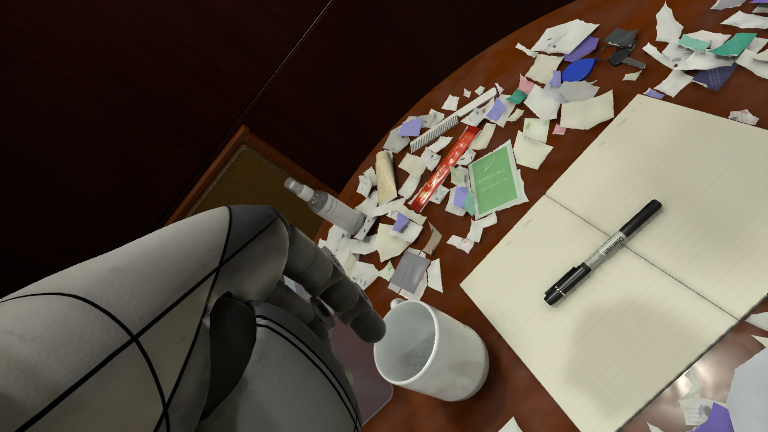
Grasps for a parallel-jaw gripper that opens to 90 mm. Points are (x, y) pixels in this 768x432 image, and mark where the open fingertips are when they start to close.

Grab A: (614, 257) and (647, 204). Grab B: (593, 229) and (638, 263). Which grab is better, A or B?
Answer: B

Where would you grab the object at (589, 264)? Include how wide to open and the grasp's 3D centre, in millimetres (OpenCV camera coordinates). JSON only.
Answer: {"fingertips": [[590, 246], [615, 266]], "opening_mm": 32, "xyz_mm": [203, 37, 377]}

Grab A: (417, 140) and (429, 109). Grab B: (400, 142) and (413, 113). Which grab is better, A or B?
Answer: B

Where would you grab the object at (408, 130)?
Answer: [[397, 138], [427, 118]]

